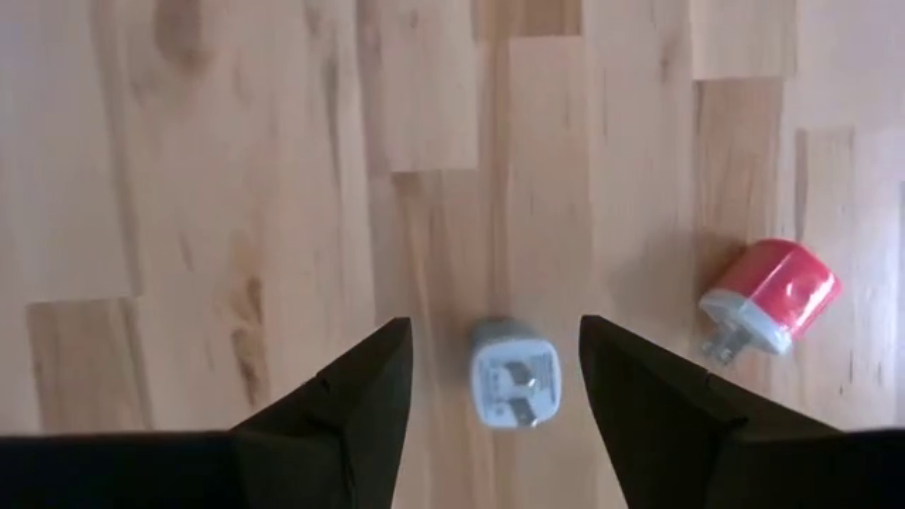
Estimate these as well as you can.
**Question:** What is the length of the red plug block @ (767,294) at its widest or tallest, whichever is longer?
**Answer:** ~52mm

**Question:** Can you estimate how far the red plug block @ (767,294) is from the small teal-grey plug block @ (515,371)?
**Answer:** ~95mm

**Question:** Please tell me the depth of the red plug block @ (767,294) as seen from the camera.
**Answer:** ~162mm

